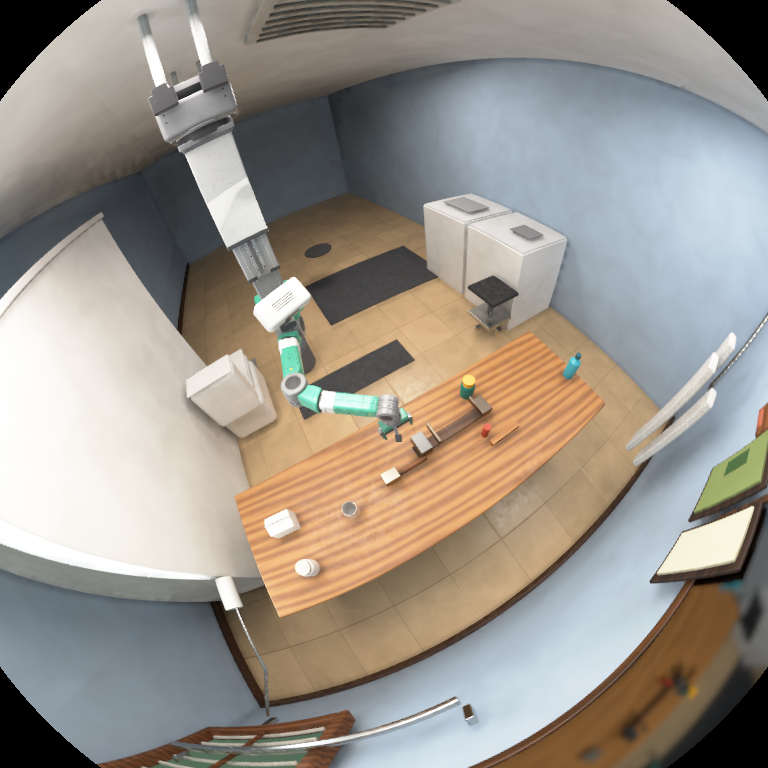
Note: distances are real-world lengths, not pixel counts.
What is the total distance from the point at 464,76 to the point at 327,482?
4.13 m

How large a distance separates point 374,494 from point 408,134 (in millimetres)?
4815

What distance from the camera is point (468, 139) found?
98.03 inches

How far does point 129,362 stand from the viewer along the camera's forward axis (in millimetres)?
1257

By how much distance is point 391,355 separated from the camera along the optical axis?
2.84 m

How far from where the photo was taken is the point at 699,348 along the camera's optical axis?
54.00 inches

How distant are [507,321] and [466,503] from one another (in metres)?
2.16

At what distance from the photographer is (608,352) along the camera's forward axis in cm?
246.1

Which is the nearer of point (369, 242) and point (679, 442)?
point (679, 442)

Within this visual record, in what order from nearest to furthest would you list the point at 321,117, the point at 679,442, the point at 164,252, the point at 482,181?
the point at 679,442 → the point at 482,181 → the point at 164,252 → the point at 321,117

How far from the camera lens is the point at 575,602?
33.51 inches

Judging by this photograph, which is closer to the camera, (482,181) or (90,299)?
(90,299)

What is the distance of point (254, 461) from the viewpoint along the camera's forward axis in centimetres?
238.4

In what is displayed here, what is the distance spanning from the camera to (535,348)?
5.269ft

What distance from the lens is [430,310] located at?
3181mm

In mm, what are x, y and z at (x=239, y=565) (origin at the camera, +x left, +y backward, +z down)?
(888, -1366, 1115)

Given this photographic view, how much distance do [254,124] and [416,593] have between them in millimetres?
8068

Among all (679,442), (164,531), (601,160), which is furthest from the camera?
(601,160)

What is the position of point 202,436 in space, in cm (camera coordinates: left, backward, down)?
(138.2, -186.6, 40.0)

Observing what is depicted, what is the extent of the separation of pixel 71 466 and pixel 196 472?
995 mm

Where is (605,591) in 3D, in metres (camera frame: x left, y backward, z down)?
(-0.946, -0.734, 0.886)

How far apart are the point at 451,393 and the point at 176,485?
1629 millimetres

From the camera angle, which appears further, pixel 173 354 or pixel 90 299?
pixel 173 354
